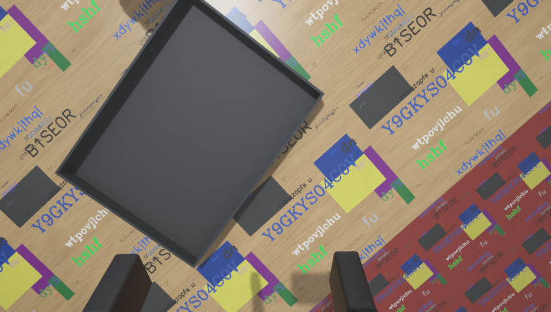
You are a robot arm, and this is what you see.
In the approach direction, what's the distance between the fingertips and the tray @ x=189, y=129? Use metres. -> The tray @ x=189, y=129: 0.187 metres.
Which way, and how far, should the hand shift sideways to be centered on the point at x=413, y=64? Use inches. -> About 6.5 inches to the right, I think.
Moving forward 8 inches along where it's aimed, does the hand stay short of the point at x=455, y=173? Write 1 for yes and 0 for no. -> 0
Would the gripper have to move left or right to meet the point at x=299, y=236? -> Right.
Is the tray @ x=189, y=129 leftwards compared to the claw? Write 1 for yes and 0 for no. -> 1
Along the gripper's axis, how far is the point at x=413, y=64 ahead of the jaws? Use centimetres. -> 22.7 centimetres more.
